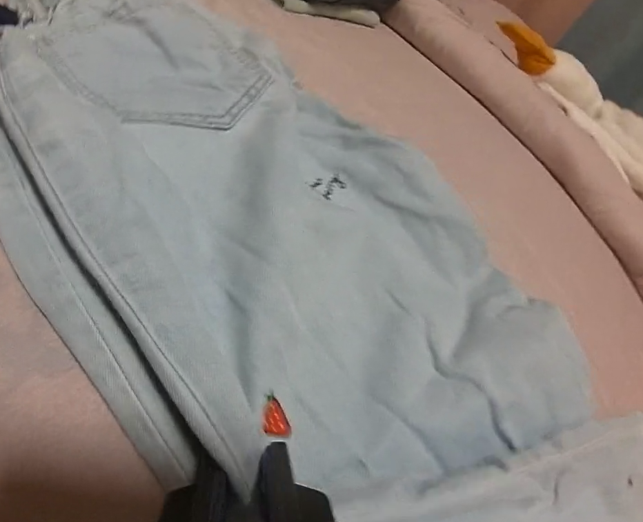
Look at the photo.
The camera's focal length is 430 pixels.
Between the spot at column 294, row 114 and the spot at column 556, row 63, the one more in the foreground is the spot at column 294, row 114.
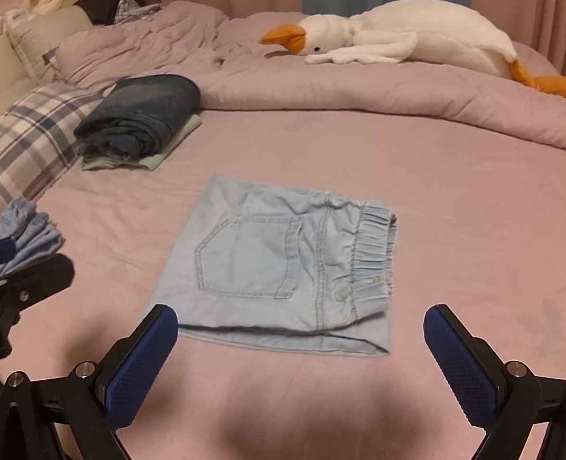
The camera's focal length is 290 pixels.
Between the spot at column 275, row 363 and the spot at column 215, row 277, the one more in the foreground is the spot at column 275, row 363.
